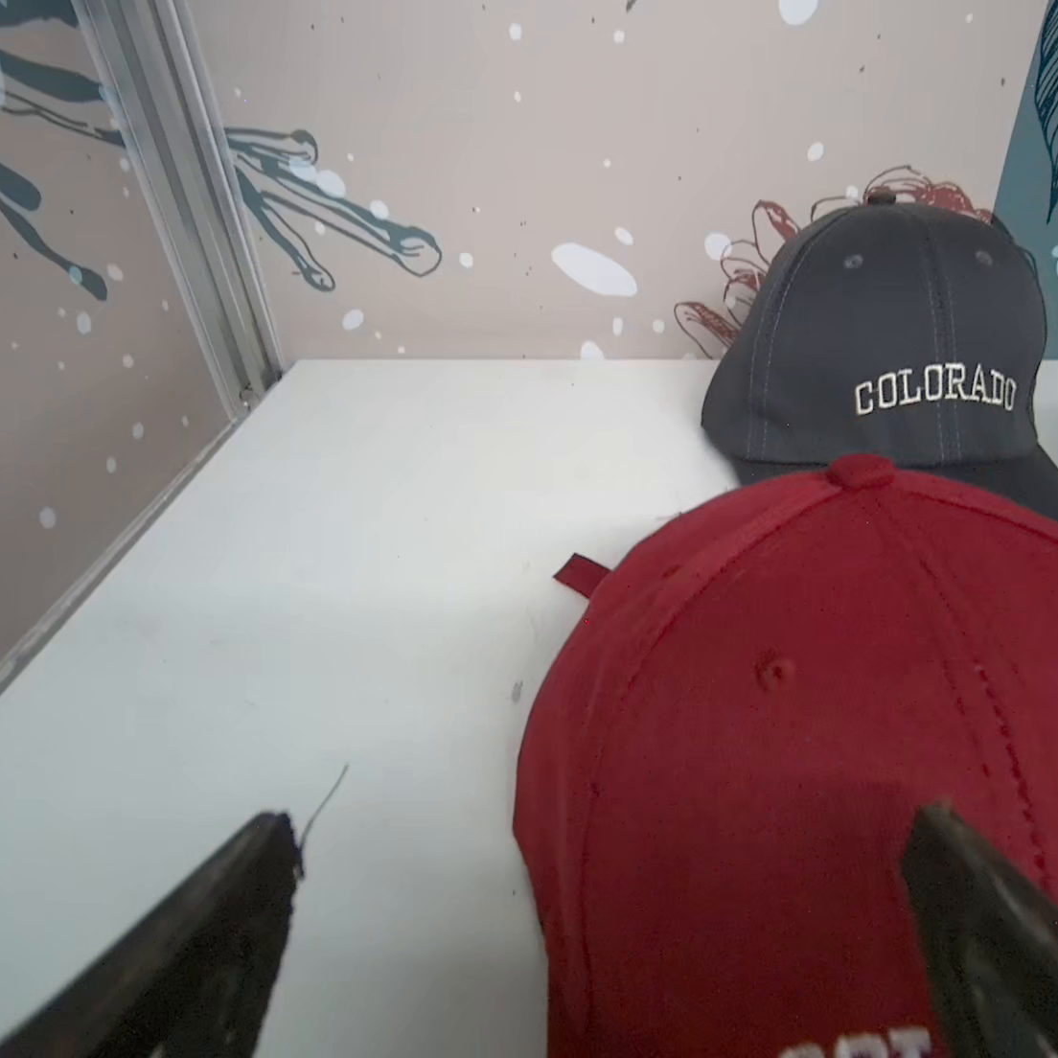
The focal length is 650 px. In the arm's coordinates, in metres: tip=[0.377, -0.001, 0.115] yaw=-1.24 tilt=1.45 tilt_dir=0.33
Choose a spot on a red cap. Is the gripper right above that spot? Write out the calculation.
Red cap: at (862, 644)
Going straight down, the gripper lands at: (598, 958)
Offset right in the image ≈ 0.051 m
Offset up in the image ≈ 0.034 m
Image right, in the arm's axes = (cos(yaw), sin(yaw)) = (cos(-1.24), sin(-1.24)) = (0.325, -0.946)
Image up, in the arm's axes = (-sin(yaw), cos(yaw)) = (0.946, 0.325)
Move = offset right · image right + offset up · image up = 0.051 · (0.325, -0.946) + 0.034 · (0.946, 0.325) = (0.049, -0.037) m
New position = tip + move = (0.377, -0.001) + (0.049, -0.037) = (0.426, -0.038) m
Length of the move = √(0.049² + (-0.037)²) = 0.061 m
Lined up (within 0.02 m)? 0.061 ≥ 0.02, so no
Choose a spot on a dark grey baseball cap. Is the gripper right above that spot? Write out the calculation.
Dark grey baseball cap: at (887, 353)
Going straight down, the gripper lands at: (598, 958)
Offset right in the image ≈ 0.133 m
Offset up in the image ≈ 0.222 m
Image right, in the arm's axes = (cos(yaw), sin(yaw)) = (cos(-1.24), sin(-1.24)) = (0.325, -0.946)
Image up, in the arm's axes = (-sin(yaw), cos(yaw)) = (0.946, 0.325)
Move = offset right · image right + offset up · image up = 0.133 · (0.325, -0.946) + 0.222 · (0.946, 0.325) = (0.253, -0.054) m
New position = tip + move = (0.377, -0.001) + (0.253, -0.054) = (0.630, -0.055) m
Length of the move = √(0.253² + (-0.054)²) = 0.259 m
Lined up (within 0.02 m)? 0.259 ≥ 0.02, so no
